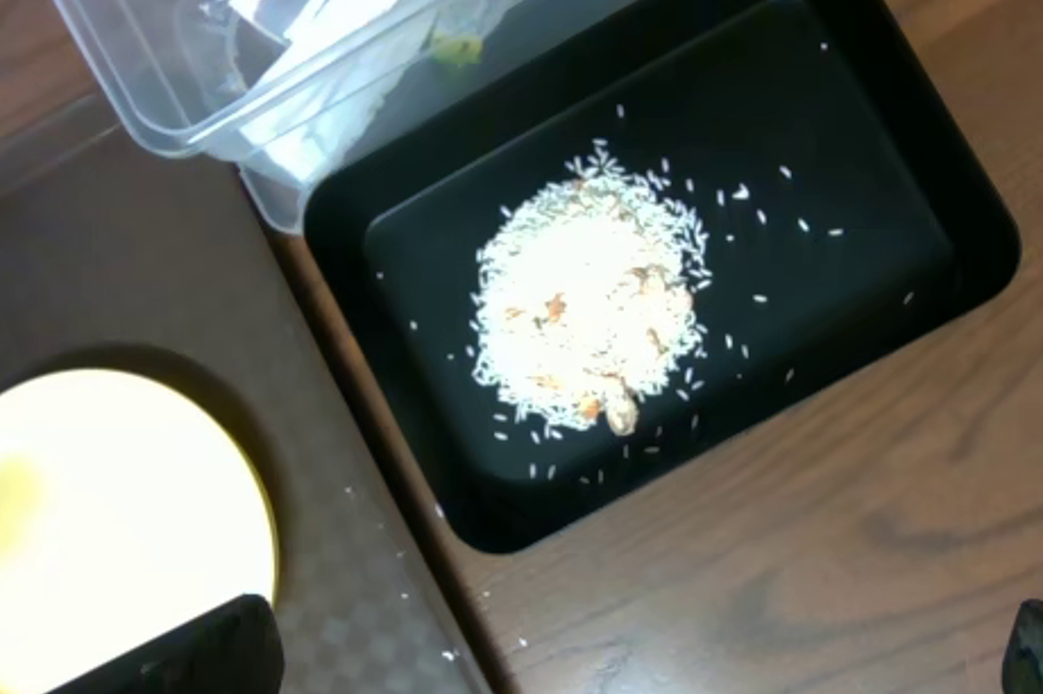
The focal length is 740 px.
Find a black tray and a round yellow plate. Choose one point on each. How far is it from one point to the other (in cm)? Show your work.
Black tray: pixel (762, 80), depth ≈ 35.1 cm
Round yellow plate: pixel (91, 513), depth ≈ 36.3 cm
Gap in the image plane ≈ 39.3 cm
Depth gap = 36.3 - 35.1 = 1.2 cm
Total distance = √(gap in the image plane² + depth gap²) = √(39.3² + 1.2²) = 39.3 cm
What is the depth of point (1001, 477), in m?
0.337
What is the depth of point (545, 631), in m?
0.349
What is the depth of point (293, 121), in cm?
31.9
